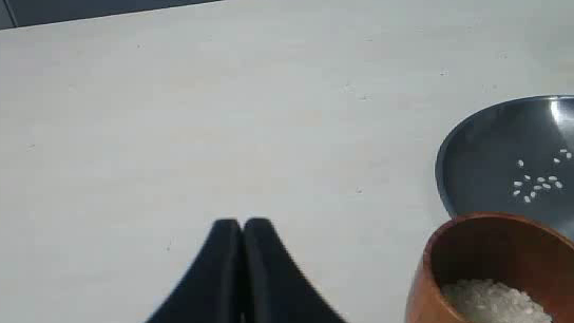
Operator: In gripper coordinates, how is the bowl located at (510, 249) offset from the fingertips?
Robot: 126 millimeters right, 71 millimeters down, 107 millimeters forward
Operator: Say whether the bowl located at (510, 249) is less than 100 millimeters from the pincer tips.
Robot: no
